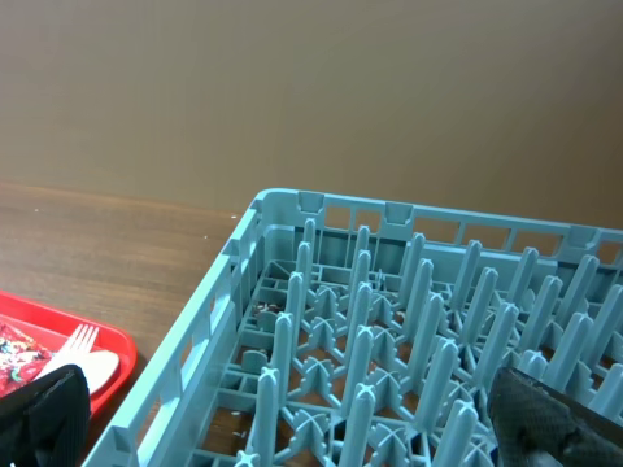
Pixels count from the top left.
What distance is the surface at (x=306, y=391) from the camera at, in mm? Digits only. 317
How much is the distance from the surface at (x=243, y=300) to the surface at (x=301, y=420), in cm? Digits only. 13.0
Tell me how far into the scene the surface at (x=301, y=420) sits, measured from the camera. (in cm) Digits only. 28.7
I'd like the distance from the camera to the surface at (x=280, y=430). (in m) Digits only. 0.292
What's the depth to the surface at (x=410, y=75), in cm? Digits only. 53.7
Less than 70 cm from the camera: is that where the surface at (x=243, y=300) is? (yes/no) Yes.
